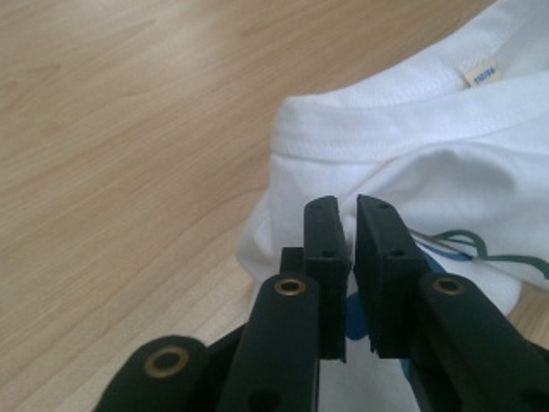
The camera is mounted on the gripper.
### How much distance separates the camera from the spot at pixel <464, 236>? Round it. Spell it out.
Ten centimetres.

### Which lies at a shorter distance from the camera: the spot at pixel <23, 205> or the spot at pixel <498, 98>?
The spot at pixel <498, 98>.

### How far off is the spot at pixel <407, 98> from whoever took this picture? Round it. Spell it out.
Eleven centimetres.

### Depth estimate for the spot at pixel <498, 263>, please. Round it. Spell it out.
Eleven centimetres.

### Report the depth value at the spot at pixel <349, 122>. Round it. Spell it out.
Eleven centimetres.

### Looking at this photo, what's the depth of the spot at pixel <517, 139>? Round it. Spell it out.
Ten centimetres.

